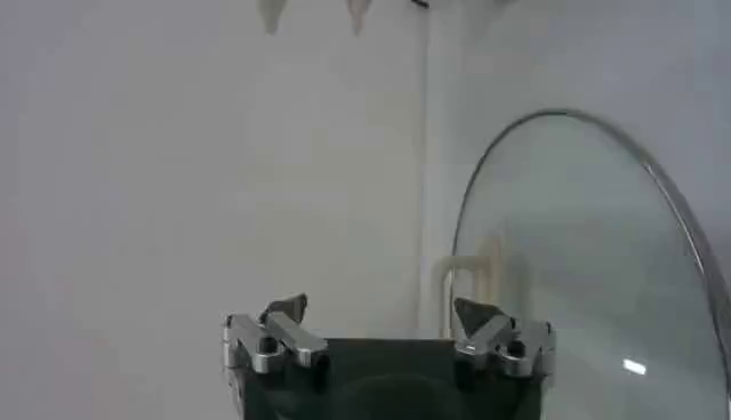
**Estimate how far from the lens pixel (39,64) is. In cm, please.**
53.3

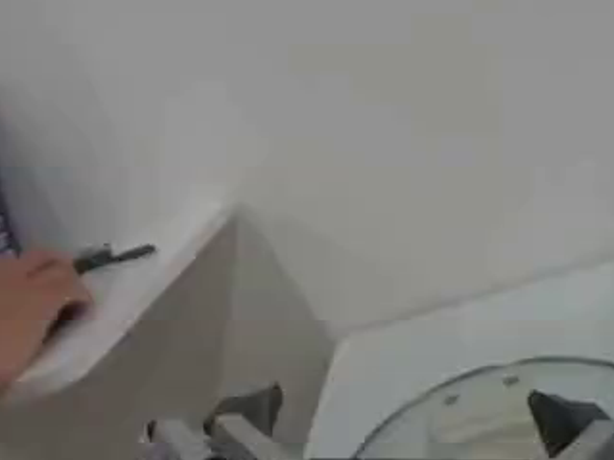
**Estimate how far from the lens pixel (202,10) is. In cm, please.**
69.6

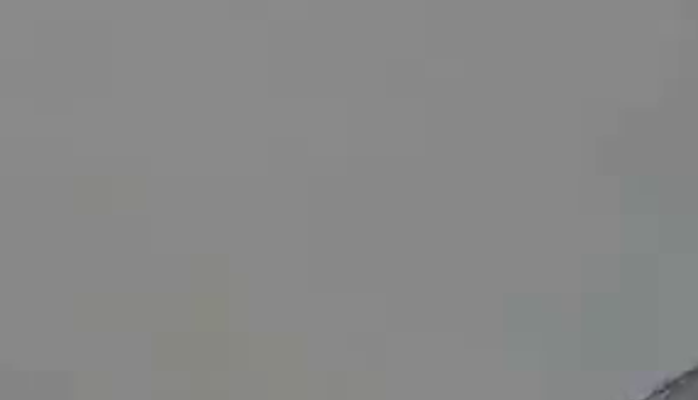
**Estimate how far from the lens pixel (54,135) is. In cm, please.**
53.7

